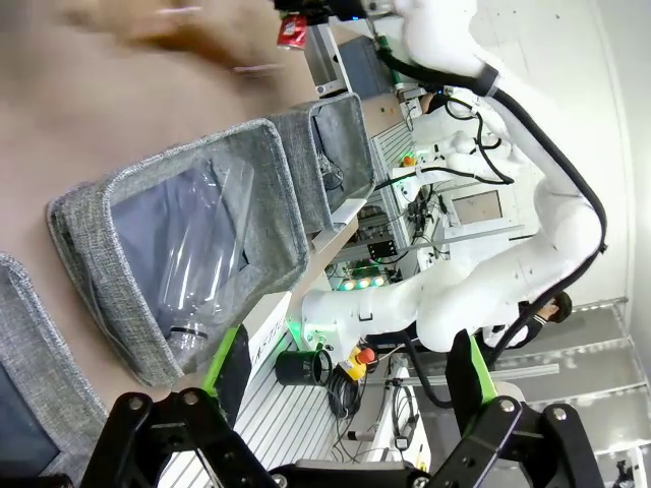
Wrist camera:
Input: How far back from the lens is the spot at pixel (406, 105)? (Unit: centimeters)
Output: 251.3 cm
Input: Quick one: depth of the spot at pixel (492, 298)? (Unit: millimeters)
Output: 642 mm
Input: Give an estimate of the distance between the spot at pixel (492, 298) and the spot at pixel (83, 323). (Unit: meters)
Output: 0.647 m
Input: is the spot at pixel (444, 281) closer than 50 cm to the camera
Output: no
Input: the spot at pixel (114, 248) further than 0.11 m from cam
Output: yes
